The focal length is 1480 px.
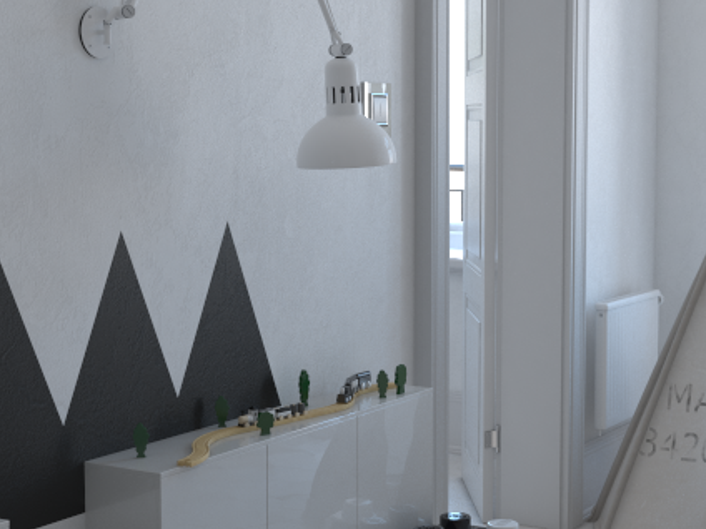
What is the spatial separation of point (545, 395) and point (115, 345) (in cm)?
198

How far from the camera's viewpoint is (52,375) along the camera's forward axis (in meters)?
2.64

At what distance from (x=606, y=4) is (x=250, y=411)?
223 centimetres

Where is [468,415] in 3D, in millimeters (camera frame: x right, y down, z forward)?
(390, 505, 4943)

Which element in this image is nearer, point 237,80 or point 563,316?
point 237,80

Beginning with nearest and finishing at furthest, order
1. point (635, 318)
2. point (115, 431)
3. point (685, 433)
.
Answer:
point (115, 431), point (685, 433), point (635, 318)

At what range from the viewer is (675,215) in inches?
198

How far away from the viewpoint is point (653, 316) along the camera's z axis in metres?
4.85

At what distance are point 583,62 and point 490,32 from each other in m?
0.30

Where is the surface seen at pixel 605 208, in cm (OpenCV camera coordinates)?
(81, -18, 470)

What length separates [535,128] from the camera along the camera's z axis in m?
4.40

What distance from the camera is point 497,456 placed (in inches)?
180

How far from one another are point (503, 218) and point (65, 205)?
207 cm

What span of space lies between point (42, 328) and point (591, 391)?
8.07ft

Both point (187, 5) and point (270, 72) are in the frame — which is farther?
point (270, 72)

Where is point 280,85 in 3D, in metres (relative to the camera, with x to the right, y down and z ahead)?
(-0.15, -0.38, 3.17)

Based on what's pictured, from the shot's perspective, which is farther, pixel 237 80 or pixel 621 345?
pixel 621 345

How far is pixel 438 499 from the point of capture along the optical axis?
3757 mm

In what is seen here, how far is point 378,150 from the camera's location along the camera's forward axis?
289 centimetres

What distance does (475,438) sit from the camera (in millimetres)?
4752

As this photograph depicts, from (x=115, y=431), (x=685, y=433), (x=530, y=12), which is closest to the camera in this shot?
(x=115, y=431)

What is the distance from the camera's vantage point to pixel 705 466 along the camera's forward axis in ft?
13.1

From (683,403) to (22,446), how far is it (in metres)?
2.14
